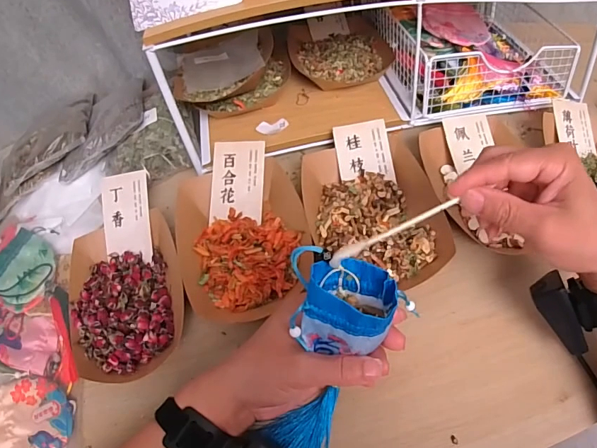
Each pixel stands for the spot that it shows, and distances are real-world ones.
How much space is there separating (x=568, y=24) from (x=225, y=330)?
712 mm

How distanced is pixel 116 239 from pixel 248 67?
0.749 ft

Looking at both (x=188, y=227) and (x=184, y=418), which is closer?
(x=184, y=418)

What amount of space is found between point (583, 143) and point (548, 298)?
261mm

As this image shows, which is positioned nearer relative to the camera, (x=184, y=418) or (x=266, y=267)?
(x=184, y=418)

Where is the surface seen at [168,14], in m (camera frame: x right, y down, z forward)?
(-0.119, -0.188, 0.345)

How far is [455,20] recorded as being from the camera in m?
0.500

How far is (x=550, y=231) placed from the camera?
23.2cm

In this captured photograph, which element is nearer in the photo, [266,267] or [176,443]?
[176,443]

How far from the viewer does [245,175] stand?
1.457 ft

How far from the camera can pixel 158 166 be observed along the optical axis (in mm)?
485

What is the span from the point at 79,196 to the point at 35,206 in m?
0.074

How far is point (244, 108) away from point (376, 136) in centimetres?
15.7

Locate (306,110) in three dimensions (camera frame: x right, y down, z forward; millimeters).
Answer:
(7, -132, 493)

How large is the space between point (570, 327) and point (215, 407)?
27.8 cm

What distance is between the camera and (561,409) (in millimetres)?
295

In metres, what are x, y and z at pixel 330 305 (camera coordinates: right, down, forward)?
(0.019, 0.050, 0.264)

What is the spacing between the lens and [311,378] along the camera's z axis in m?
0.270

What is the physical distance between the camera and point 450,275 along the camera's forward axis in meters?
0.376

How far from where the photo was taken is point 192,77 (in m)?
0.486

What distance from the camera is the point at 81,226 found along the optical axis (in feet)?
1.535
